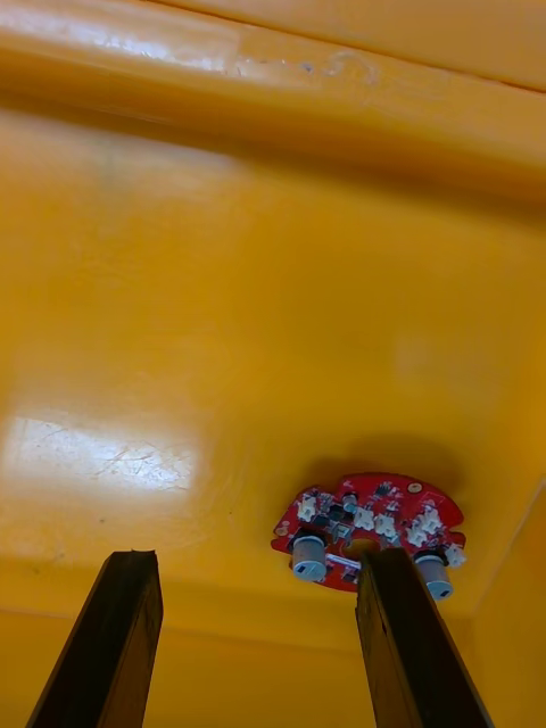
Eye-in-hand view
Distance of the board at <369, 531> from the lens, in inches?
8.5 in
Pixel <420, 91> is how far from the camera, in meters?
0.101 m
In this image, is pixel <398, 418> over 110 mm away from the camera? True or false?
True
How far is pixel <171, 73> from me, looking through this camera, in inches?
3.9 in
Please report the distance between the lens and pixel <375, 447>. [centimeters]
21.2 cm
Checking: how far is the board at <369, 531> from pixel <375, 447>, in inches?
1.7 in
